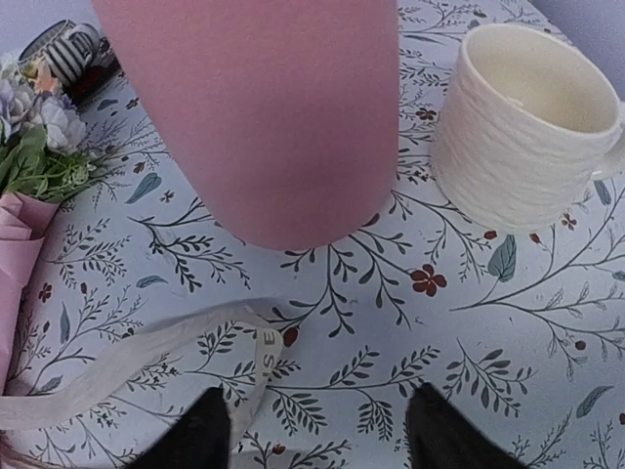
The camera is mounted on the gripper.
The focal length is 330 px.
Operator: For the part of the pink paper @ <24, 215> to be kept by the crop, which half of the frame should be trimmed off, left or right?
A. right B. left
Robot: A.
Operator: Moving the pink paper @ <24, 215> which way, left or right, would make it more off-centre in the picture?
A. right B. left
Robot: B.
